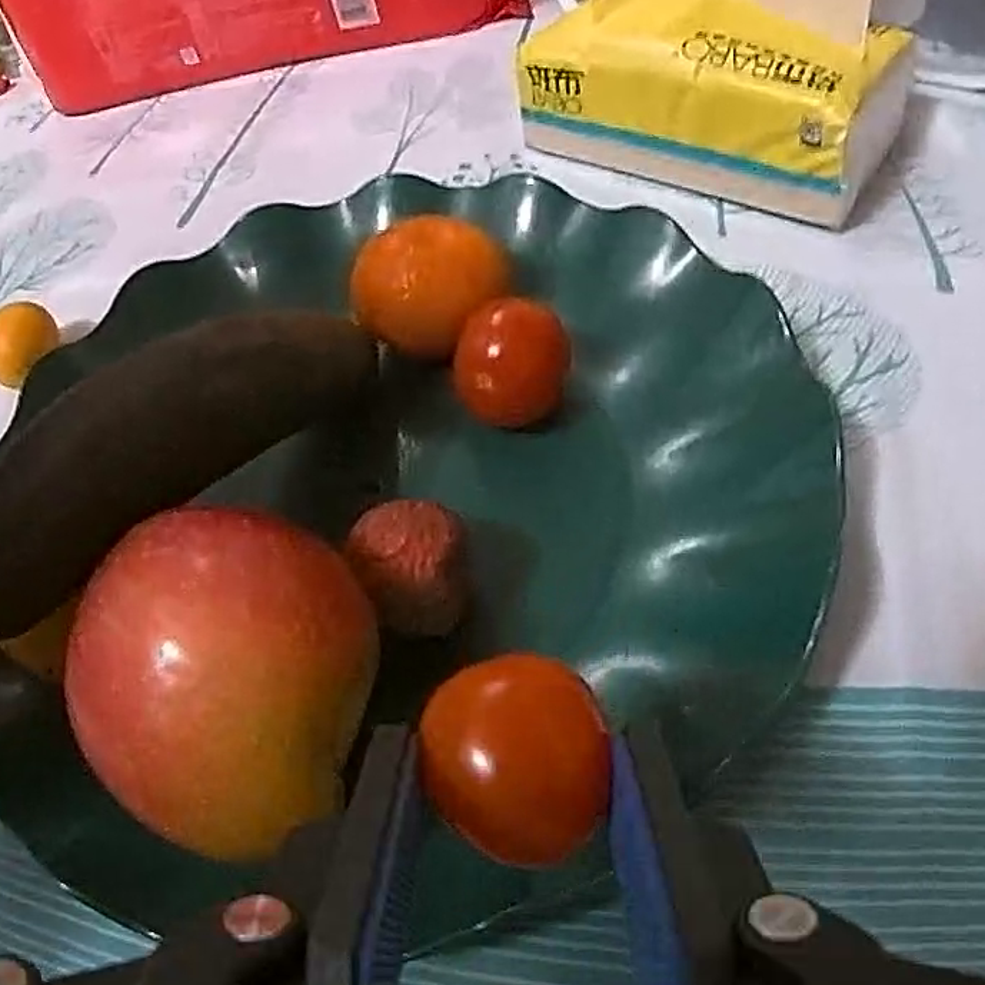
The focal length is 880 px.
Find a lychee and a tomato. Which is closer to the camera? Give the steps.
Lychee: pixel (406, 556), depth ≈ 17.9 cm
Tomato: pixel (518, 755), depth ≈ 11.1 cm
Comparison: 11.1 < 17.9
Answer: tomato
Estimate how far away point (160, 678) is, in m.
0.135
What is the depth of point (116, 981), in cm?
7.2
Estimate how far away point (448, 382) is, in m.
0.249
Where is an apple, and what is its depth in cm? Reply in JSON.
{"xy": [216, 678], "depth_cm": 13.4}
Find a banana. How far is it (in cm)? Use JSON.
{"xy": [169, 455], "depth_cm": 16.3}
